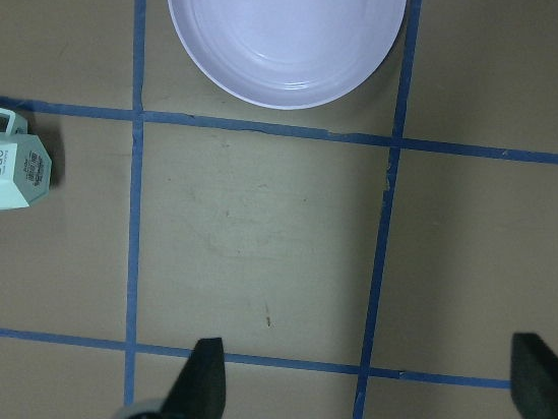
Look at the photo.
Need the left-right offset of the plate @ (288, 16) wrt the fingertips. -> 5.0cm left
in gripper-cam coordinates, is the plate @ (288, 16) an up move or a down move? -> up
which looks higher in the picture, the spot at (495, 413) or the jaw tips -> the jaw tips
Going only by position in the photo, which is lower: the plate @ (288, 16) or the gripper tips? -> the gripper tips
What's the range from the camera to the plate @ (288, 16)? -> 41.7cm
